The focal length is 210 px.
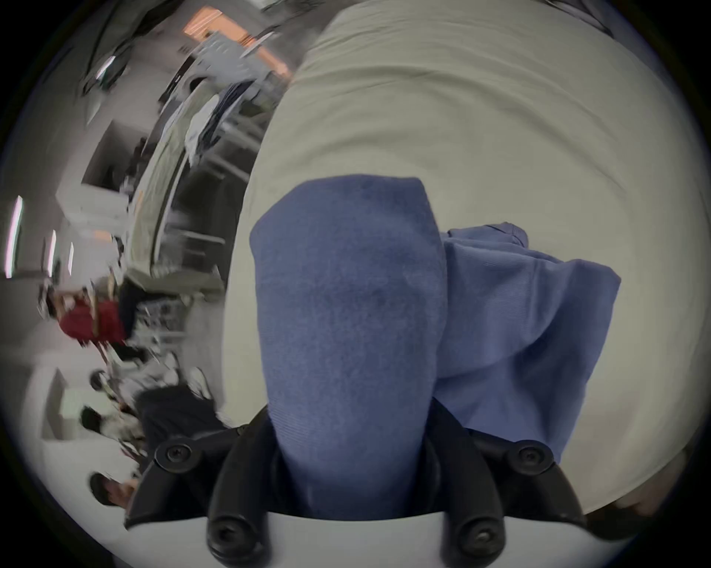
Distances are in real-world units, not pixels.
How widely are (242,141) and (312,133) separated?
57.7 centimetres

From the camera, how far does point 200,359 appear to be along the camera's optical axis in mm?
1139

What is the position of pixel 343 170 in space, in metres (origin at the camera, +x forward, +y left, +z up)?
(0.187, 0.013, 0.113)

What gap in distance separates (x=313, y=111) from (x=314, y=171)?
12.6 cm

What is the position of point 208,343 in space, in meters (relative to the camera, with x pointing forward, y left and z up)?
(1.093, 0.935, -0.372)

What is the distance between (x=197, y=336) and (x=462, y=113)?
5.452ft

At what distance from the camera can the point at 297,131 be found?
0.232 metres

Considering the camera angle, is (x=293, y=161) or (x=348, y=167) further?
(x=293, y=161)

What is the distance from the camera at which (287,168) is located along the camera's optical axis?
0.226 meters

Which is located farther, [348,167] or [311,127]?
[311,127]

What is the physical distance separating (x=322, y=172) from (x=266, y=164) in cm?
12.3

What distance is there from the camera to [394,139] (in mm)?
169

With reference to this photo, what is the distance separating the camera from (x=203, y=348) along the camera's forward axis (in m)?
1.121

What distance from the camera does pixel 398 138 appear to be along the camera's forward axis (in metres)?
0.167

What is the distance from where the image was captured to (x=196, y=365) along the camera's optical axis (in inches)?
45.70

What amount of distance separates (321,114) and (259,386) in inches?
13.81

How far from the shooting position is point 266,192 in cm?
23.9

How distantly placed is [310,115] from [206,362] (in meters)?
1.464

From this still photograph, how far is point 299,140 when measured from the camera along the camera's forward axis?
0.225 metres

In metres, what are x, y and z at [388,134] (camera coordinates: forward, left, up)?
(0.171, -0.032, 0.149)
